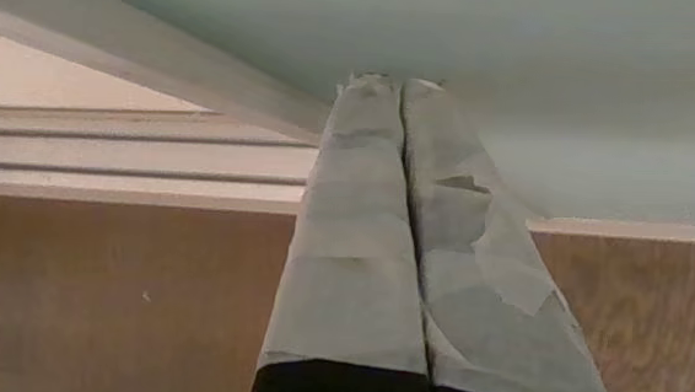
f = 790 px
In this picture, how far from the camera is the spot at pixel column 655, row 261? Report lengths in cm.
82.1 centimetres.
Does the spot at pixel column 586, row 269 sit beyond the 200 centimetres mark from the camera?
No.
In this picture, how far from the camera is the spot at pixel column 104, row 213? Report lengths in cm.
98.4 centimetres.
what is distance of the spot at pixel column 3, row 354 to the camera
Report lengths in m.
1.010 metres.
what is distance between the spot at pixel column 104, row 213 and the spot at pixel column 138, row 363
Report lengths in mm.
189 millimetres.
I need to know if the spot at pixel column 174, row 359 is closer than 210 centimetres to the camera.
Yes.
